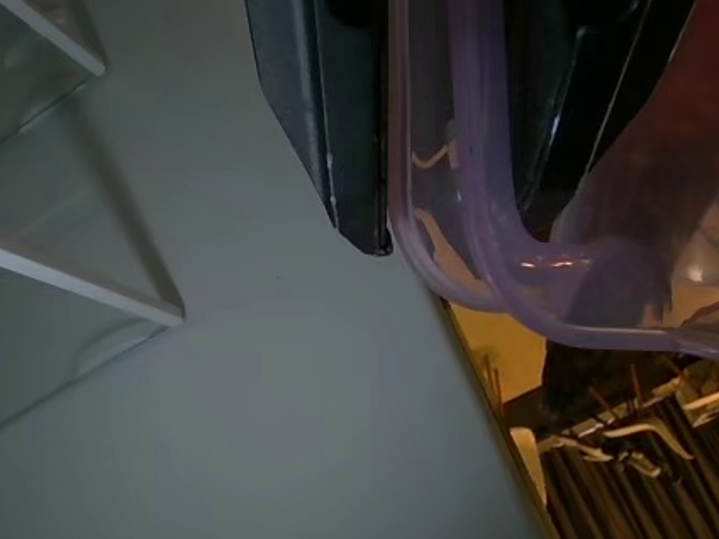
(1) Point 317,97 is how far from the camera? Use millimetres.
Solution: 74
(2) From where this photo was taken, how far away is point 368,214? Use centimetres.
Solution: 9.0
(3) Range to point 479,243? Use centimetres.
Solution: 9.5
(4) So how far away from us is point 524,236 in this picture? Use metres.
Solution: 0.095
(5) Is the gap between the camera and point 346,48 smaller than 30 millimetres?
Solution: no
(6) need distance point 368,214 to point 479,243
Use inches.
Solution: 0.7
